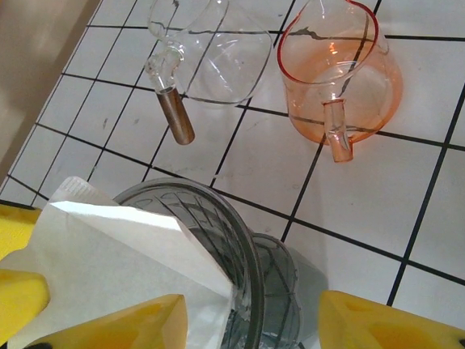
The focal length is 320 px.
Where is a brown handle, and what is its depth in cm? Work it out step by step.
Location: (171, 102)
Edges: (167, 92), (187, 144)
Apparent size = √((187 − 167)² + (144 − 92)²) = 56 px
Physical size ≈ 5.8 cm
Depth = focal length × physical size ÷ apparent size = 320 × 5.8 ÷ 56 = 33.1 cm
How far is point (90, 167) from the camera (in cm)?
45.0
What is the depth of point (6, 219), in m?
0.166
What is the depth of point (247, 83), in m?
0.369
